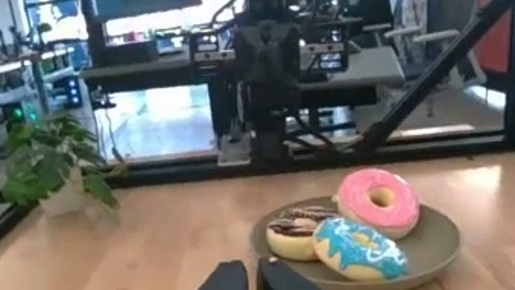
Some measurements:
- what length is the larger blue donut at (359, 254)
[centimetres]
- ~7.7 cm.
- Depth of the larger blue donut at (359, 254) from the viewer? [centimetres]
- ~39.4 cm.
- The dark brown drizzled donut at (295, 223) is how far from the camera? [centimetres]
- ~48.8 cm.
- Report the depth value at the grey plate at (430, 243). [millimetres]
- ~446 mm.
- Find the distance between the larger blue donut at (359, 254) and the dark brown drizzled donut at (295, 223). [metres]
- ~0.101 m.
